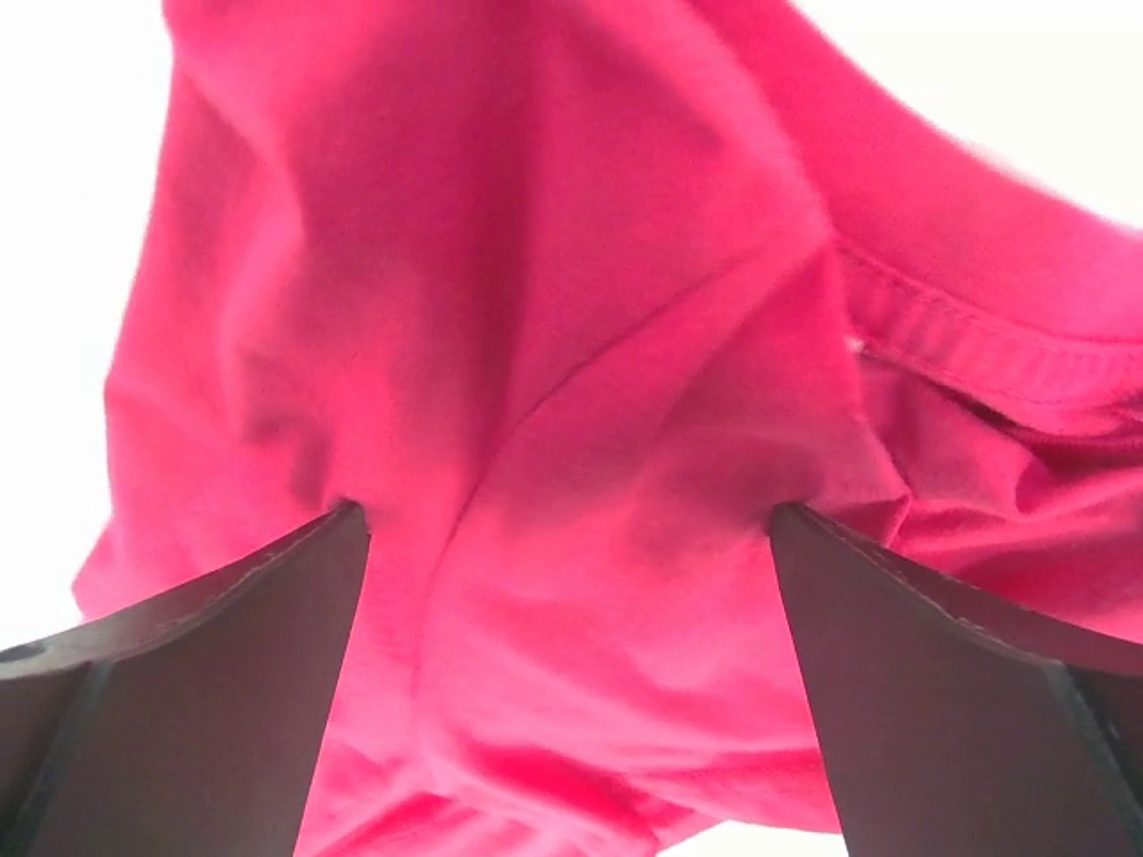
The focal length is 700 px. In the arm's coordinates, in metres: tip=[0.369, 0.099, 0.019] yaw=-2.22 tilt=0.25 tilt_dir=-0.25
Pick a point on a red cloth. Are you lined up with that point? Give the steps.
Red cloth: at (509, 275)
Going straight down, the gripper lands at: (566, 515)
Offset right in the picture ≈ -0.010 m
Offset up in the picture ≈ 0.051 m
Picture right, in the arm's axes = (cos(yaw), sin(yaw)) = (cos(-2.22), sin(-2.22)) = (-0.605, -0.797)
Picture up, in the arm's axes = (-sin(yaw), cos(yaw)) = (0.797, -0.605)
Move = offset right × picture right + offset up × picture up = -0.010 × (-0.605, -0.797) + 0.051 × (0.797, -0.605) = (0.047, -0.023) m
New position = tip + move = (0.369, 0.099) + (0.047, -0.023) = (0.416, 0.076) m
Distance to move = √(0.047² + (-0.023)²) = 0.052 m
Lined up (within 0.02 m)? 0.052 ≥ 0.02, so no
